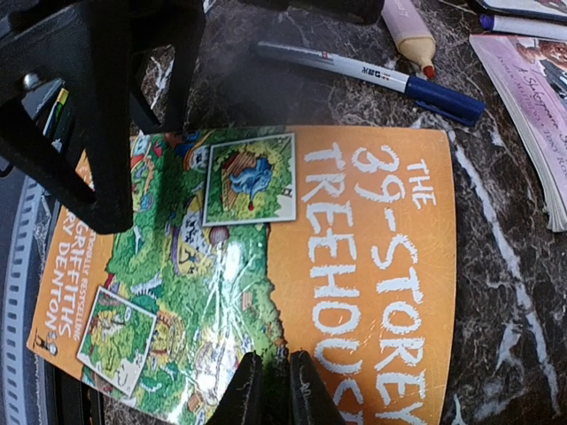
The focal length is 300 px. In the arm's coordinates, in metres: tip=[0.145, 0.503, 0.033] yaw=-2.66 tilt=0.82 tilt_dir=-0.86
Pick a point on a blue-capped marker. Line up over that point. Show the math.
Blue-capped marker: pixel (371, 70)
Where the gripper would land: (278, 366)
Offset right in the image ≈ 0.048 m
Offset up in the image ≈ 0.134 m
Image right, in the arm's axes = (cos(yaw), sin(yaw)) = (cos(-2.66), sin(-2.66)) = (-0.886, -0.463)
Image up, in the arm's axes = (-sin(yaw), cos(yaw)) = (0.463, -0.886)
Move = offset right * image right + offset up * image up = 0.048 * (-0.886, -0.463) + 0.134 * (0.463, -0.886) = (0.020, -0.141) m
Target = tip + move = (0.145, 0.503) + (0.020, -0.141) = (0.165, 0.362) m
Distance to move = sqrt(0.020^2 + (-0.141)^2) = 0.142 m
Lined up already (within 0.02 m)? 0.142 >= 0.02, so no
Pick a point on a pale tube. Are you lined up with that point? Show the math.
Pale tube: pixel (408, 31)
Where the gripper would land: (278, 366)
Offset right in the image ≈ 0.075 m
Offset up in the image ≈ 0.161 m
Image right, in the arm's axes = (cos(yaw), sin(yaw)) = (cos(-2.66), sin(-2.66)) = (-0.886, -0.463)
Image up, in the arm's axes = (-sin(yaw), cos(yaw)) = (0.463, -0.886)
Move = offset right * image right + offset up * image up = 0.075 * (-0.886, -0.463) + 0.161 * (0.463, -0.886) = (0.008, -0.177) m
Target = tip + move = (0.145, 0.503) + (0.008, -0.177) = (0.153, 0.326) m
Distance to move = sqrt(0.008^2 + (-0.177)^2) = 0.177 m
Lined up (within 0.02 m)? 0.177 >= 0.02, so no
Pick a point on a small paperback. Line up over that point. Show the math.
Small paperback: pixel (531, 106)
Where the gripper would land: (278, 366)
Offset right in the image ≈ 0.130 m
Offset up in the image ≈ 0.104 m
Image right, in the arm's axes = (cos(yaw), sin(yaw)) = (cos(-2.66), sin(-2.66)) = (-0.886, -0.463)
Image up, in the arm's axes = (-sin(yaw), cos(yaw)) = (0.463, -0.886)
Move = offset right * image right + offset up * image up = 0.130 * (-0.886, -0.463) + 0.104 * (0.463, -0.886) = (-0.067, -0.152) m
Target = tip + move = (0.145, 0.503) + (-0.067, -0.152) = (0.078, 0.351) m
Distance to move = sqrt((-0.067)^2 + (-0.152)^2) = 0.166 m
Lined up already (within 0.02 m)? 0.166 >= 0.02, so no
